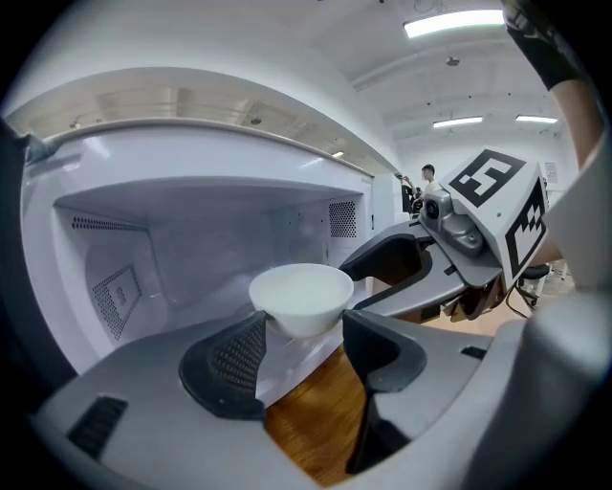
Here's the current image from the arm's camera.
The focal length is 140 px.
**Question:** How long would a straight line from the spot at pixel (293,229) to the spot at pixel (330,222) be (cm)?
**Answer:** My estimate is 10.2 centimeters.

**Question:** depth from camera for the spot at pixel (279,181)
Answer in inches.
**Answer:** About 3.9 inches from the camera.

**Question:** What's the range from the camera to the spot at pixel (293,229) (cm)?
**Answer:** Depth: 31.7 centimeters.

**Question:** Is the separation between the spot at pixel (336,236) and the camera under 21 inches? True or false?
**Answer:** True

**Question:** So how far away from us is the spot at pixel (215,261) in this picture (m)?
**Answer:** It's 0.301 meters away.

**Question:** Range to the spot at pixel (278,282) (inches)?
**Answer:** 4.7 inches from the camera.

